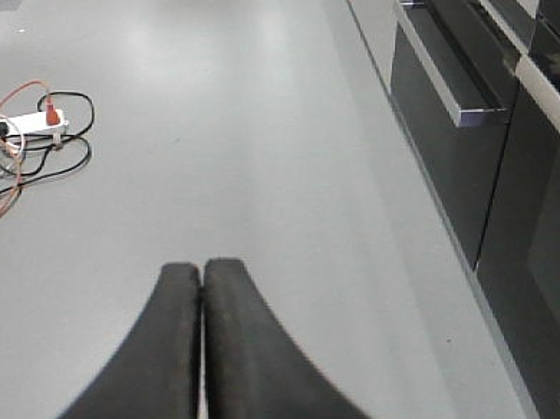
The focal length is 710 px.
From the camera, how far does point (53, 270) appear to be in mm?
1369

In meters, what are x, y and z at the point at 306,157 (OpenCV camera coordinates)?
(0.062, -0.123, 1.681)

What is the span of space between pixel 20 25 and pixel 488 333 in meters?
1.715

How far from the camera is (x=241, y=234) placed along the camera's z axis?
1.468 meters

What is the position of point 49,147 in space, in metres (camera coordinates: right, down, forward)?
(-0.561, -0.149, 1.684)

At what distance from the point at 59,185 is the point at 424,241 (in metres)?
0.795

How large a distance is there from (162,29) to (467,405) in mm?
1489

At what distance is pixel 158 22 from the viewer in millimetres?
2241

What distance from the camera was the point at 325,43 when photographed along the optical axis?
212.5 centimetres

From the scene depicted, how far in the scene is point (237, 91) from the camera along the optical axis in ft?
6.264

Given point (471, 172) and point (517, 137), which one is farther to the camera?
point (471, 172)

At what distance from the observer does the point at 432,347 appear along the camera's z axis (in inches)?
50.10

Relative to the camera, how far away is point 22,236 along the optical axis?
144.4 centimetres

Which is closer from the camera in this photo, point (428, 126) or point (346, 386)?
point (346, 386)

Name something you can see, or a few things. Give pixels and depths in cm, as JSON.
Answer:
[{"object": "floor", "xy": [233, 105], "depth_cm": 185.6}, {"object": "oven fronts", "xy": [476, 89], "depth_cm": 115.7}]

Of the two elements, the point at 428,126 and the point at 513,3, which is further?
the point at 428,126

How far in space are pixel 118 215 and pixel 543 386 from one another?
0.850 metres

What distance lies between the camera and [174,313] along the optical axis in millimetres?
97
